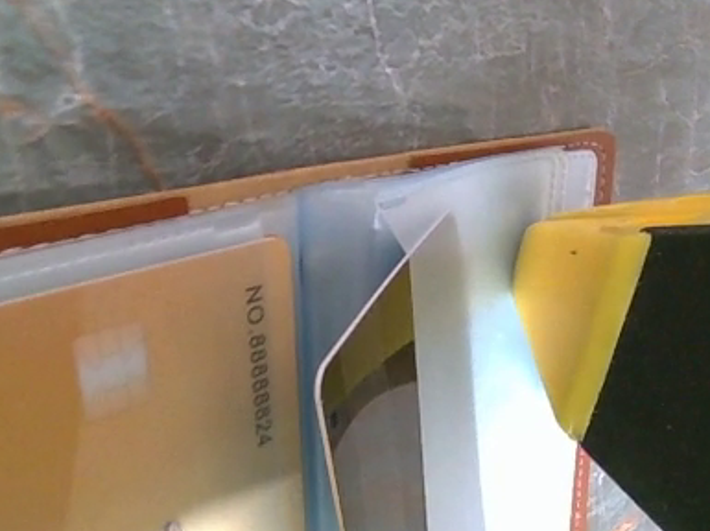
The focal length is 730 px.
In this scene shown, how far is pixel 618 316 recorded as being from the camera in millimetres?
106

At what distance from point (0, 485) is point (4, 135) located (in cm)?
4.2

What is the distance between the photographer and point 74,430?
0.092 metres

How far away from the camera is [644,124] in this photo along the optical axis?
0.168 meters

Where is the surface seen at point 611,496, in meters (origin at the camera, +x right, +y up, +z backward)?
(0.072, -0.065, -0.201)

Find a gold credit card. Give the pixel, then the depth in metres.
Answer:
(59, 463), 0.091 metres

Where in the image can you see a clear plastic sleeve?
[450,334]

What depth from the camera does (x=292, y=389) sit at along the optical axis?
11.5 centimetres

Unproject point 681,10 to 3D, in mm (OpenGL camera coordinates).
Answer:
(73, 57, -166)

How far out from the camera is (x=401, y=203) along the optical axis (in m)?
0.120

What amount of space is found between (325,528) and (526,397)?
0.178 feet

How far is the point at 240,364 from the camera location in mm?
107

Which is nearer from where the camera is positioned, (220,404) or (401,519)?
(220,404)

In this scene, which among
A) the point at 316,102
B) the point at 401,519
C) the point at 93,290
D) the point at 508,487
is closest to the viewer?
the point at 93,290

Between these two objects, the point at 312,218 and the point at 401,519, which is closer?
the point at 312,218

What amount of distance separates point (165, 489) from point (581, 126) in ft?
0.359

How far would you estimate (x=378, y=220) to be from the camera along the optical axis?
0.384 feet

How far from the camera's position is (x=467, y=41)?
12.8 centimetres

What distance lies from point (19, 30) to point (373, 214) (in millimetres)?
56

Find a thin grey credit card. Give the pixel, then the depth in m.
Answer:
[373, 399], 0.124 m
